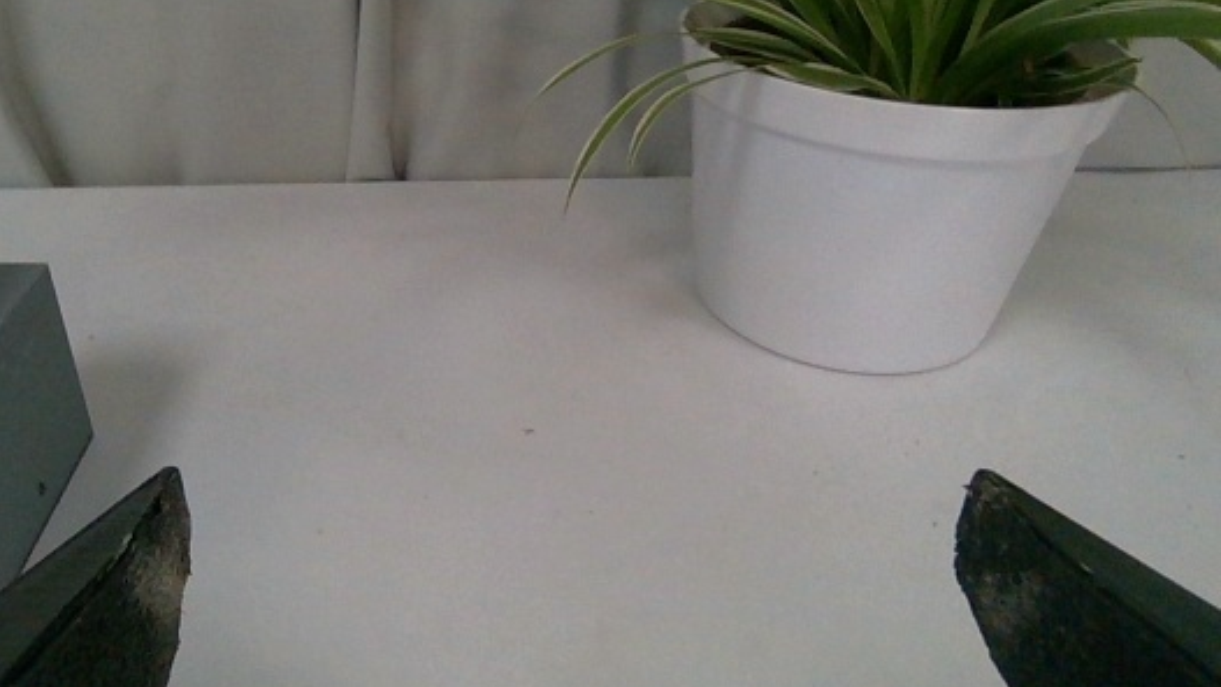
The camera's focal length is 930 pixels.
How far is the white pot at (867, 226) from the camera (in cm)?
38.4
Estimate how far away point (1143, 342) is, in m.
0.438
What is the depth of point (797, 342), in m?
0.418
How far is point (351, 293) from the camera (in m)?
0.475
